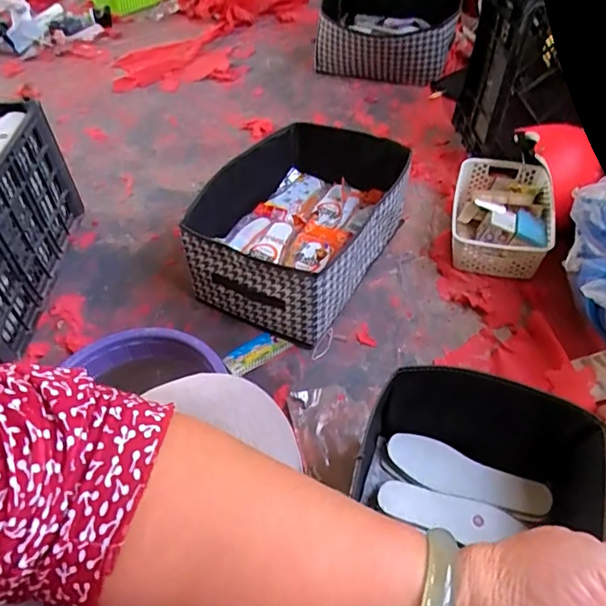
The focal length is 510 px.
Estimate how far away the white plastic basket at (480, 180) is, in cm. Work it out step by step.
Endpoints: (503, 160), (503, 277)
Physical size ≈ 25.2 cm
Size in pixels = 277 - 160 = 117 px
Depth = focal length × physical size / size in pixels = 510 × 25.2 / 117 = 109.8 cm
